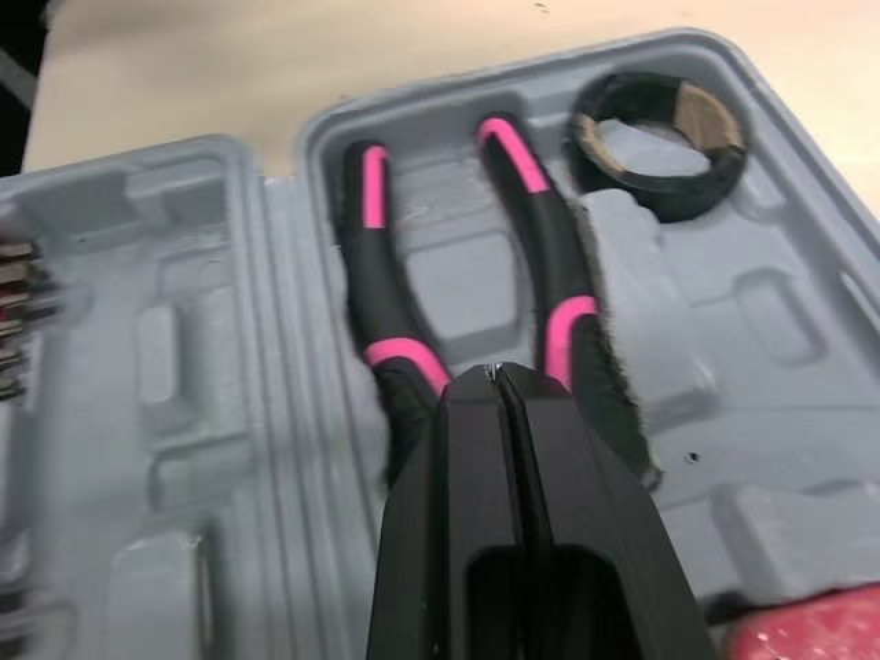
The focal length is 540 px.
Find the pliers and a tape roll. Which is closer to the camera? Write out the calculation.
Pliers: at (395, 340), depth ≈ 11.3 cm
Tape roll: at (670, 102), depth ≈ 14.5 cm
Depths: 11.3 < 14.5
Closer: pliers
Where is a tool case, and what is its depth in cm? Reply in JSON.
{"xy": [194, 439], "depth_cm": 11.5}
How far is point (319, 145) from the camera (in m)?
0.139
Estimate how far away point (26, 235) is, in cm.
13.9
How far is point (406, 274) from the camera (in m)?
0.135
